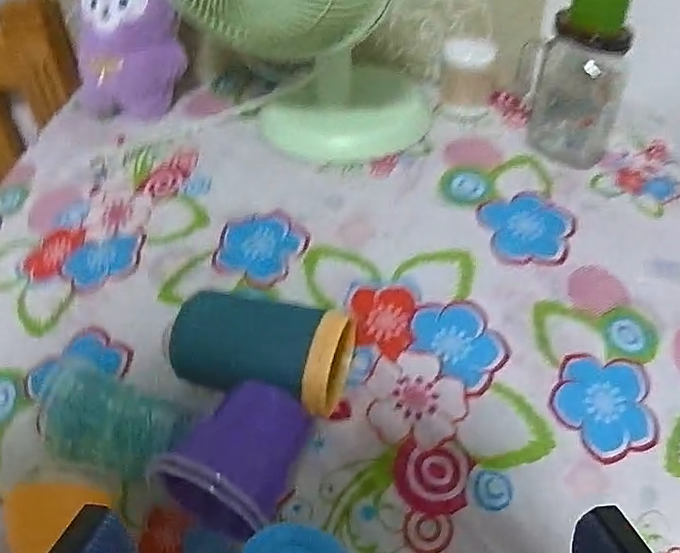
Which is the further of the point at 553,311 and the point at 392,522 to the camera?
the point at 553,311

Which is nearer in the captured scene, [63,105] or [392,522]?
[392,522]

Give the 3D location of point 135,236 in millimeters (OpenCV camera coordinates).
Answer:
(-179, -38, 503)

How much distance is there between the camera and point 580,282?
0.446 meters

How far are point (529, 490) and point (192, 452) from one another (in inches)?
7.91

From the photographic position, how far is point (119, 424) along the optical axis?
0.314 m

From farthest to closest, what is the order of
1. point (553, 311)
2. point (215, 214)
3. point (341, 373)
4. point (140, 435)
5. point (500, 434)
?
point (215, 214), point (553, 311), point (341, 373), point (500, 434), point (140, 435)

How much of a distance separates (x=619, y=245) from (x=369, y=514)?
1.032ft

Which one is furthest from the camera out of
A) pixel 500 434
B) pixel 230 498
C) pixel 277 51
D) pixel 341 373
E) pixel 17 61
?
pixel 17 61

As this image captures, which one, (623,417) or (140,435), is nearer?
(140,435)

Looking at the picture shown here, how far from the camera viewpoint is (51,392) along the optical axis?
12.35 inches

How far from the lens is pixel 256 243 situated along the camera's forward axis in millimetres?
488

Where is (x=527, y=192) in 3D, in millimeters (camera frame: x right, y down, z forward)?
(169, -78, 521)

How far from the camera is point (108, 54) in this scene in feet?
1.904

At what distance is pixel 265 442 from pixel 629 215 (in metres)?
0.390

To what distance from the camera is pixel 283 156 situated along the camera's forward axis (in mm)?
568

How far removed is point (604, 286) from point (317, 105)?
1.067ft

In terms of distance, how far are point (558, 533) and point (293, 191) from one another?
0.357 m

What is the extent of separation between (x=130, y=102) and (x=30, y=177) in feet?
0.449

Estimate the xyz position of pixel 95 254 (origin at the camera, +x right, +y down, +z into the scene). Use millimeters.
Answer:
(-213, -23, 493)

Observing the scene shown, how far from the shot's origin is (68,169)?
58.4 cm

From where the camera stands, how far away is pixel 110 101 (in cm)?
62.5

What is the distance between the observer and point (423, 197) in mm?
519
